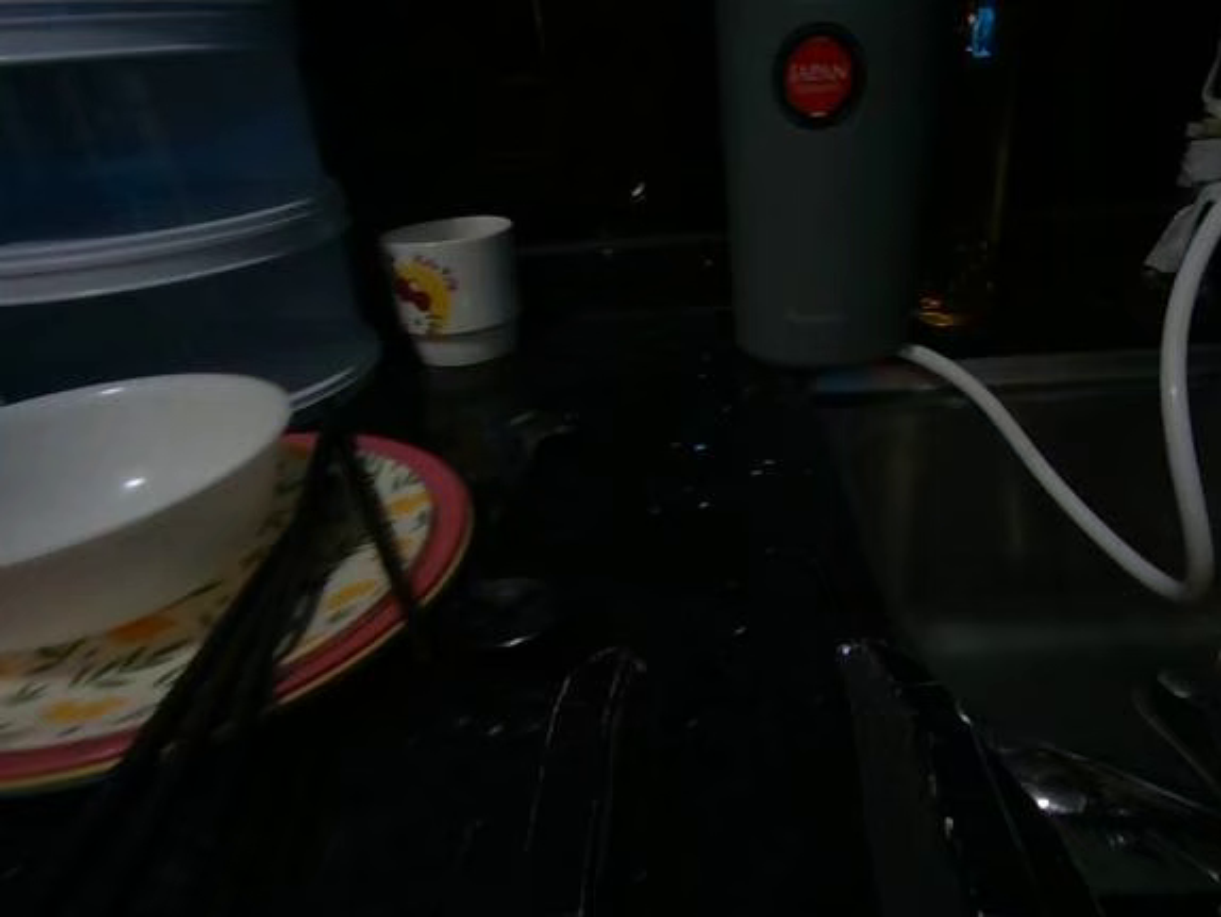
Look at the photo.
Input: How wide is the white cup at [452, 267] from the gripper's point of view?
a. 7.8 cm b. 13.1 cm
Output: a. 7.8 cm
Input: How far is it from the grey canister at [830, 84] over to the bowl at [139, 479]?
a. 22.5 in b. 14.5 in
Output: b. 14.5 in
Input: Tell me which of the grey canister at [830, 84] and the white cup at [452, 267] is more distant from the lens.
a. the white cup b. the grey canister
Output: a. the white cup
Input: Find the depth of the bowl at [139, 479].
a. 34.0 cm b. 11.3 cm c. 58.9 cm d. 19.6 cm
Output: a. 34.0 cm
